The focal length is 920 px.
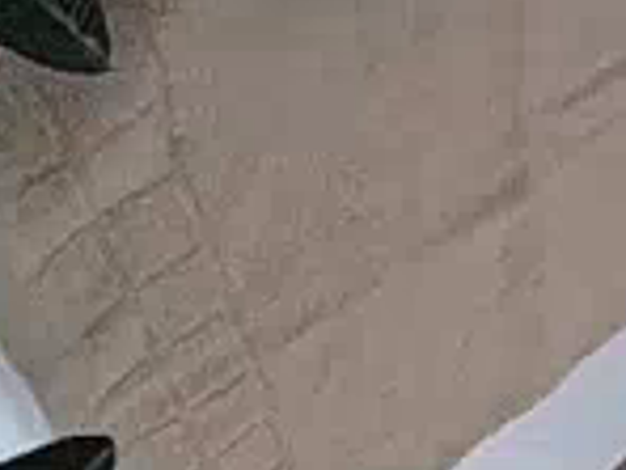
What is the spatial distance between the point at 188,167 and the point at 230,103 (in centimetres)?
2.4

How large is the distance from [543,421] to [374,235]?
0.22 m

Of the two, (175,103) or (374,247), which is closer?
(175,103)

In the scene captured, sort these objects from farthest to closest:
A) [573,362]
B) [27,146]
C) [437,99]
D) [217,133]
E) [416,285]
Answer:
[573,362]
[416,285]
[437,99]
[217,133]
[27,146]

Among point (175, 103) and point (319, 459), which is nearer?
point (175, 103)

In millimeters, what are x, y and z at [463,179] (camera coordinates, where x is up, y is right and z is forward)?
(22, 62, 371)

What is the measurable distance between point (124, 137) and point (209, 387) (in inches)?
4.29

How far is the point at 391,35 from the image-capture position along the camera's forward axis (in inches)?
12.41

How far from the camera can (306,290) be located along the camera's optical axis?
351mm

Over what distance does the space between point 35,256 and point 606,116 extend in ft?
0.84

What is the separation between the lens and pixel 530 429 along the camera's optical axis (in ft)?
1.66

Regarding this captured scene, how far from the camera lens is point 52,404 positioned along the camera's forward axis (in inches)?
12.12

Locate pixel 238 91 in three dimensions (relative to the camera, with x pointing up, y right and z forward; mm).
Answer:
(44, -22, 292)

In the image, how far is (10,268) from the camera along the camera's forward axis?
0.28m

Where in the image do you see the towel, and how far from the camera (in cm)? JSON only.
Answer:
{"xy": [433, 129], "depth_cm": 34.8}

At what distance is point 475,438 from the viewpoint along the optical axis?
0.47 meters

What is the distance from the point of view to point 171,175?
0.29 meters

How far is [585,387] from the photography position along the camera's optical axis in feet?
1.71
